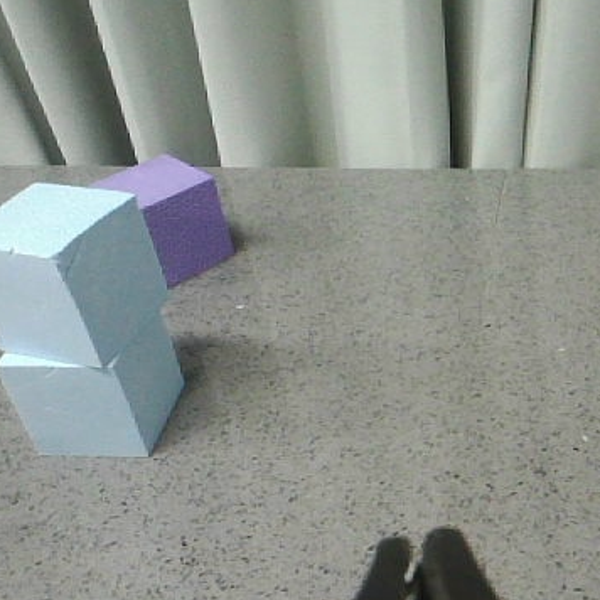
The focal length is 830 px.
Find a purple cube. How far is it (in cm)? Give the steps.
Pixel: (177, 196)
Edges: (138, 164), (216, 264)
Size in pixels = √((216 − 138)² + (264 − 164)²) = 127 px
Real size ≈ 8.2 cm
Depth = focal length × real size ÷ size in pixels = 830 × 8.2 ÷ 127 = 53.6 cm
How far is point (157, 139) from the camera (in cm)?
71.2
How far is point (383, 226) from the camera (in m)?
0.598
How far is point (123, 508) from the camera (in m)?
0.403
